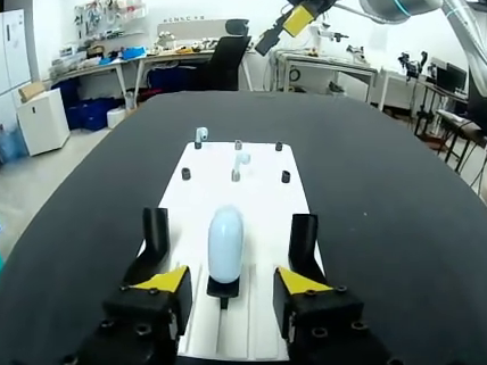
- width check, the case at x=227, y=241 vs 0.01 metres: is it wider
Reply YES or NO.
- YES
